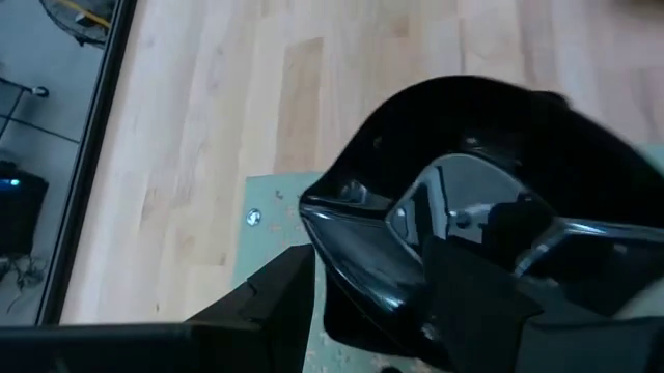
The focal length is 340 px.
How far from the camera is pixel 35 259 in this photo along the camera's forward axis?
6.427 ft

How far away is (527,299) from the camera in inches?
2.50

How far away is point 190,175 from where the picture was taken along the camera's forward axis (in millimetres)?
396

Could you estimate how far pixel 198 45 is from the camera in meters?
0.453

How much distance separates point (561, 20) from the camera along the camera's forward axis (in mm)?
274

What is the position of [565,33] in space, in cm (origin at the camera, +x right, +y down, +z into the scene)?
(18.8, -12.7, 27.0)

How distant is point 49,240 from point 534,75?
8.384ft

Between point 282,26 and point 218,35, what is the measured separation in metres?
0.101

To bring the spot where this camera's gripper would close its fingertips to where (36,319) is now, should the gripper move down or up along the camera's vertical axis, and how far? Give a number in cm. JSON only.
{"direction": "down", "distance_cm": 13.9}

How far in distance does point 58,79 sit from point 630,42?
3192 mm

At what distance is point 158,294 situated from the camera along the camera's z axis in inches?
14.58

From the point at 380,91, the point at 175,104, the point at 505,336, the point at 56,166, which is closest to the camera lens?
the point at 505,336

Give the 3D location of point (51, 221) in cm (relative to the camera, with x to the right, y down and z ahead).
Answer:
(-172.0, 19.1, 201.7)

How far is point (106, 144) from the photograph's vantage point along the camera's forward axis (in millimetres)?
480

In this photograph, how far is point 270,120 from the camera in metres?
0.370

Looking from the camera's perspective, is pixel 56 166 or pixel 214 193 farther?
pixel 56 166

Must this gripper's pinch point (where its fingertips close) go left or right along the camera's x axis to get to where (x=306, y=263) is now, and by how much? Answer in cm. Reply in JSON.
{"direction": "left", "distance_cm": 1.7}

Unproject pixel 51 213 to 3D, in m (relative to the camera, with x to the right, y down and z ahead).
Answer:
(-1.736, 0.148, 2.036)

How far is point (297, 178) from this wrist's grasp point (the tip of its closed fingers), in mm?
76

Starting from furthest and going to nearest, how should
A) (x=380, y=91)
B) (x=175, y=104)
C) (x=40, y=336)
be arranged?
(x=175, y=104)
(x=380, y=91)
(x=40, y=336)

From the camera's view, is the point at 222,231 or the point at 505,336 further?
the point at 222,231

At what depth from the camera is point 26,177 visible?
6.714ft

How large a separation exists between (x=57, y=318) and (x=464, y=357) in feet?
1.737

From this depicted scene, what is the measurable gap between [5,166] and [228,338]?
276.0 cm

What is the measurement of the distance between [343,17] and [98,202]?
40.2 cm

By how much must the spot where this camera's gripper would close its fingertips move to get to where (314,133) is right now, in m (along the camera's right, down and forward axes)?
(-0.030, -0.077, 0.233)
